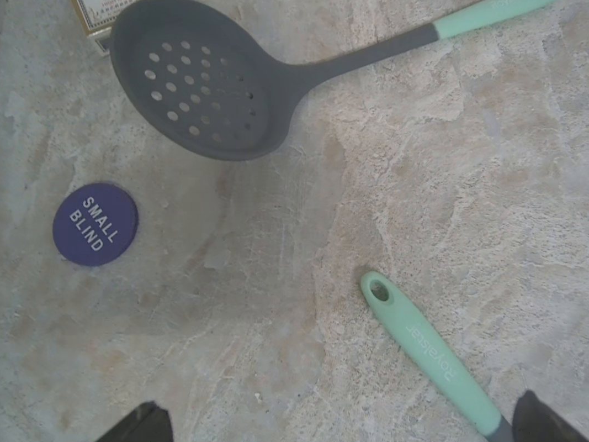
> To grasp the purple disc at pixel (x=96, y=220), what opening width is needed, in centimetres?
Roughly 4.9 centimetres.
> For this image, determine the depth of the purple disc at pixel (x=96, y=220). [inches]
Roughly 8.7 inches.
